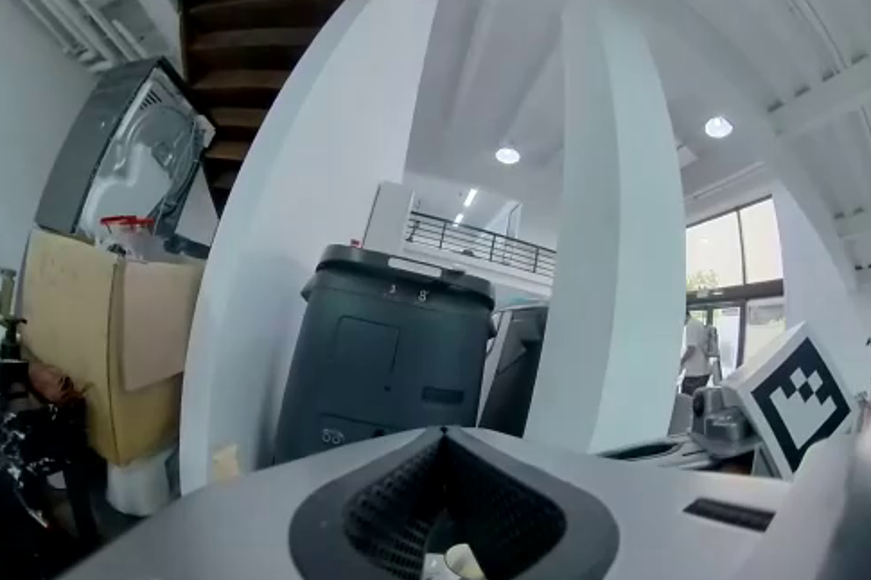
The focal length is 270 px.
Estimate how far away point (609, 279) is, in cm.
45.6
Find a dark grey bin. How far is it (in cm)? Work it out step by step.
Pixel: (392, 340)
Endpoints: (295, 351), (480, 385)
Size in the image = sqrt((480 - 295)**2 + (385 - 351)**2) = 188 px
Real size ~ 51.4 cm
Distance from the camera = focal length * real size / size in the image = 270 * 51.4 / 188 = 73.8 cm
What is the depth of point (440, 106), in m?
4.622
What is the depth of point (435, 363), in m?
0.690
